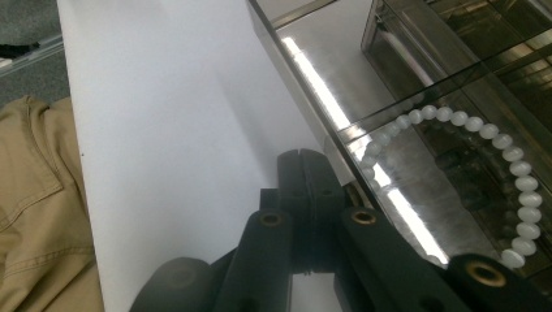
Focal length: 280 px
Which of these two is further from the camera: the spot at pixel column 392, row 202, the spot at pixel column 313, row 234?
spot at pixel column 392, row 202
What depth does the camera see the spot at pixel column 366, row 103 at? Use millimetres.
199
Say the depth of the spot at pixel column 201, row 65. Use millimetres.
225
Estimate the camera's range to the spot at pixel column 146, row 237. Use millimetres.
181
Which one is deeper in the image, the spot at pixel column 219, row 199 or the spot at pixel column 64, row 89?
spot at pixel column 64, row 89
